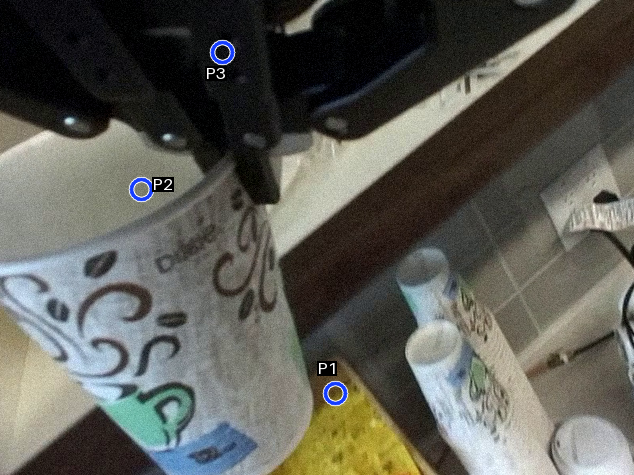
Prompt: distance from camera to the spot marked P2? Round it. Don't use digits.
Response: Nineteen centimetres

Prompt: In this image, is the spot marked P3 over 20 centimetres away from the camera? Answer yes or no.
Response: No

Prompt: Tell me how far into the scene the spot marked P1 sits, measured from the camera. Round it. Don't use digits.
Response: Sixty-seven centimetres

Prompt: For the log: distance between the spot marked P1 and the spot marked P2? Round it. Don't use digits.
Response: Fifty-two centimetres

